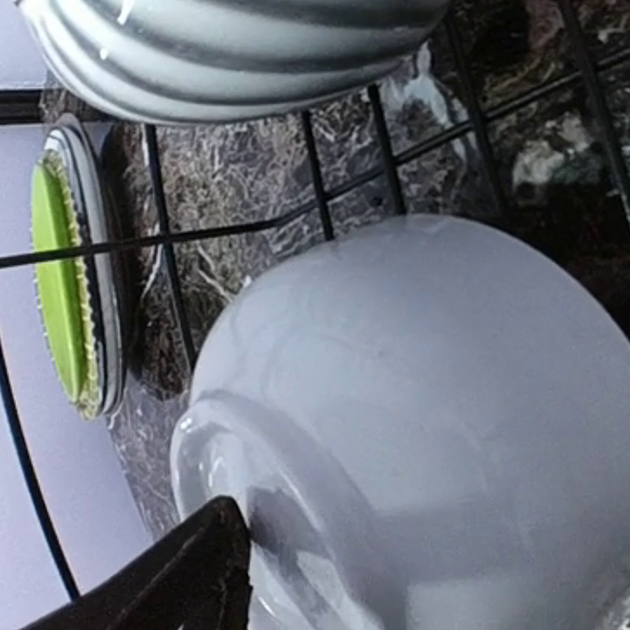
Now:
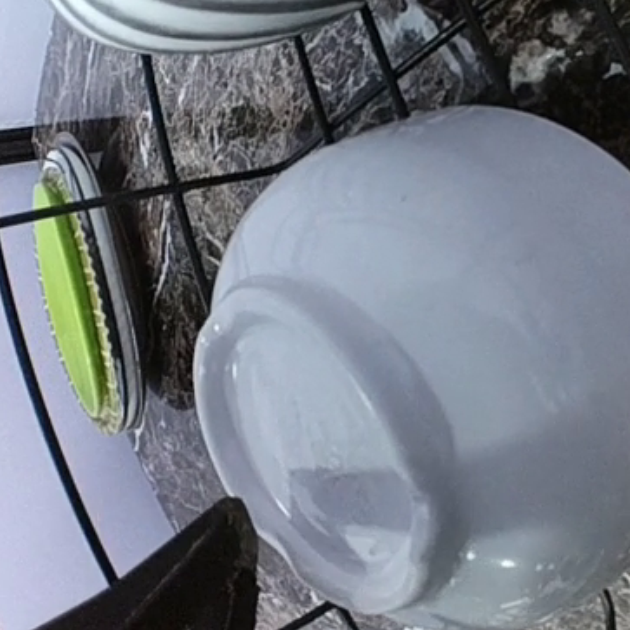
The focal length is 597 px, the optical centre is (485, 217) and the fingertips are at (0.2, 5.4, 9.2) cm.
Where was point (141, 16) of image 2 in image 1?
[132, 100]
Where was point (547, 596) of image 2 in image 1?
out of view
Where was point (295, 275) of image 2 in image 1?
[262, 401]
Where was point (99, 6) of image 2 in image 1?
[90, 84]
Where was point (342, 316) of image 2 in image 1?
[300, 448]
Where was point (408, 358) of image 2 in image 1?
[356, 491]
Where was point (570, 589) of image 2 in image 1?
out of view
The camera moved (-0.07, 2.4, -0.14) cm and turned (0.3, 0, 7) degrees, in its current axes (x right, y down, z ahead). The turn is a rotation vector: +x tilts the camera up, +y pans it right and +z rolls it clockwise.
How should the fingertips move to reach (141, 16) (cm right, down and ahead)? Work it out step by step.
Same point in image 1: (132, 100)
Lens distortion: too large to triangulate
Estimated depth ~ 8.9 cm
Right of the camera ~ -6.1 cm
Down from the camera ~ -3.6 cm
Offset = (right, down, depth) - fingertips = (-6.1, -3.6, 8.9) - (0.2, 5.4, 9.2) = (-6.3, -9.0, -0.3) cm
Between the fingers? no
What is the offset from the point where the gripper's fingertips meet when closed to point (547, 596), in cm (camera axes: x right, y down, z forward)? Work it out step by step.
Same point in image 1: out of view, so can't triangulate
Estimated depth ~ 7.6 cm
Right of the camera ~ 0.9 cm
Down from the camera ~ 5.6 cm
Offset = (right, down, depth) - fingertips = (0.9, 5.6, 7.6) - (0.2, 5.4, 9.2) = (0.7, 0.2, -1.6) cm
Between the fingers? yes
